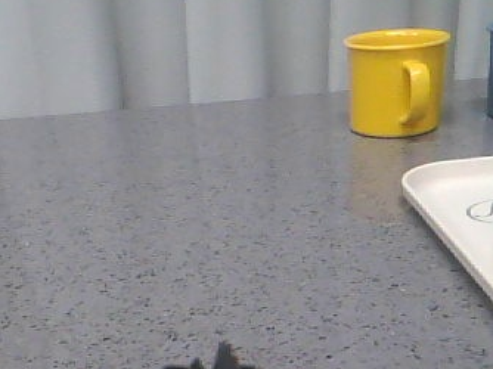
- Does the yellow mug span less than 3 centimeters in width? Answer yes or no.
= No.
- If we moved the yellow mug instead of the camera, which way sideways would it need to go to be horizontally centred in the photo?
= left
